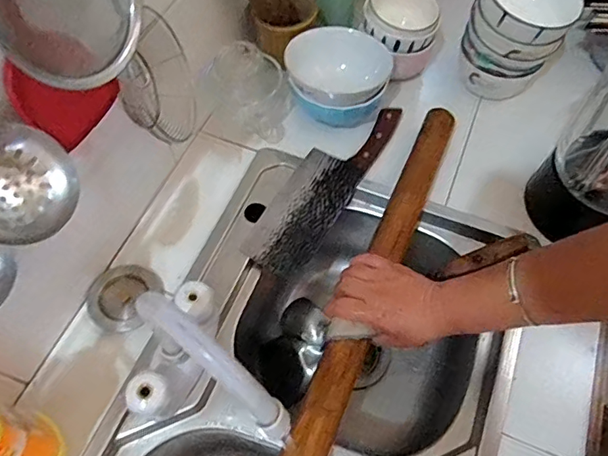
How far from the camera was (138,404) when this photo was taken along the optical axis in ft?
1.605

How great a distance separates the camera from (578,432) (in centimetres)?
52.4

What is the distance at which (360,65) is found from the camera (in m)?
0.704

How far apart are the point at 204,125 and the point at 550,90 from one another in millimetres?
517

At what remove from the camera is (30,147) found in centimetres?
40.4

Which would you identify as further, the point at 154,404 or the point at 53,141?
the point at 154,404

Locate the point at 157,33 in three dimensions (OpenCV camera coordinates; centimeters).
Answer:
(-15.8, -21.0, 53.5)

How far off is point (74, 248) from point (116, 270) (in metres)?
0.057

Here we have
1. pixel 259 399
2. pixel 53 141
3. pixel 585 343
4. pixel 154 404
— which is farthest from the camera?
pixel 585 343

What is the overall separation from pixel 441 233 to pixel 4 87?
51.0 cm

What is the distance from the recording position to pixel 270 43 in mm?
708

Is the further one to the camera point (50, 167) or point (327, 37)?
point (327, 37)

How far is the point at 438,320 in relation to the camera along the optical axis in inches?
19.73

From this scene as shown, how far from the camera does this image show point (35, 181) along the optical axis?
417 millimetres

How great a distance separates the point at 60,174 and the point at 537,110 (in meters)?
0.671

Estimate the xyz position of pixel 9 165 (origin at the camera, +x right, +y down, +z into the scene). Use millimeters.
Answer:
(-235, -50, 398)

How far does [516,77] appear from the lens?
2.236 ft

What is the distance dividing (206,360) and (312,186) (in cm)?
38.5

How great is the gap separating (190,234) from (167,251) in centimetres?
3.6

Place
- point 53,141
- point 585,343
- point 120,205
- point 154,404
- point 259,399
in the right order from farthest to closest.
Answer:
point 120,205, point 585,343, point 154,404, point 53,141, point 259,399

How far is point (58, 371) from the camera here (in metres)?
0.577

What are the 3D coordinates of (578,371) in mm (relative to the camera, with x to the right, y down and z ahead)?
(308, 161, 552)
